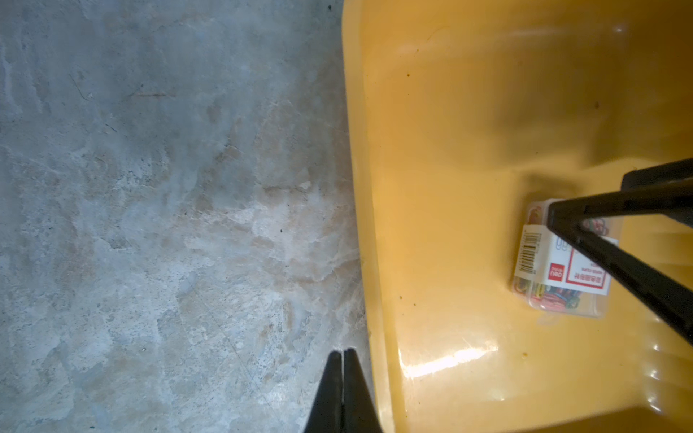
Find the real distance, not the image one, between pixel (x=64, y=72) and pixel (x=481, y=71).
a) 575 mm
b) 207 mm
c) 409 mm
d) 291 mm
d
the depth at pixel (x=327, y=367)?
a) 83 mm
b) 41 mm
a
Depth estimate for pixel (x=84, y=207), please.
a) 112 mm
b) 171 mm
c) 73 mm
b
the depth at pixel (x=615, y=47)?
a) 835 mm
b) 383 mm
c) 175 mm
c
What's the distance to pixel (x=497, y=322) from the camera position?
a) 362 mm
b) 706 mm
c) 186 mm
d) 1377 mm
c
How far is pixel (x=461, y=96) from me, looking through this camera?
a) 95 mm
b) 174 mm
b
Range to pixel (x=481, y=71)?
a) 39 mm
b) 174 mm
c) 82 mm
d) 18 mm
b
